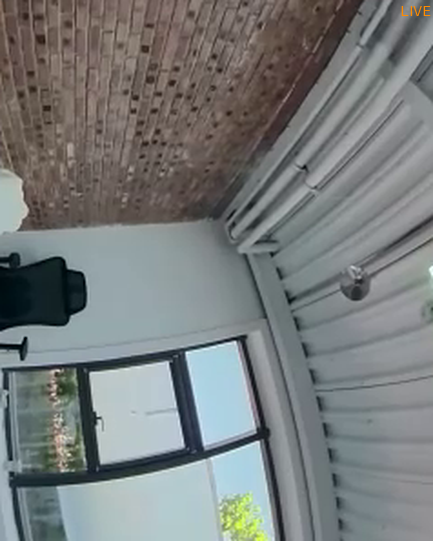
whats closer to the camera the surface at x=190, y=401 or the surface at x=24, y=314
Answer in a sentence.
Out of the surface at x=190, y=401 and the surface at x=24, y=314, closest to the camera is the surface at x=24, y=314.
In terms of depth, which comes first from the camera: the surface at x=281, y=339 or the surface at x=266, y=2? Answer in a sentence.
Looking at the surface at x=281, y=339 and the surface at x=266, y=2, the camera sits closer to the surface at x=266, y=2.
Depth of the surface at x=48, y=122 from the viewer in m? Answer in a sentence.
The depth of the surface at x=48, y=122 is 1.11 m.
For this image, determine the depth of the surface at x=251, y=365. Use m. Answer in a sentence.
The range from the camera to the surface at x=251, y=365 is 2.80 m.
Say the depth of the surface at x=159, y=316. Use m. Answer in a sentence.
The z-distance from the camera to the surface at x=159, y=316 is 2.30 m.
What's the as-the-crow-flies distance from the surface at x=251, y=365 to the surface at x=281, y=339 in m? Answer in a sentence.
The surface at x=281, y=339 lies at a distance from the surface at x=251, y=365 of about 0.44 m.
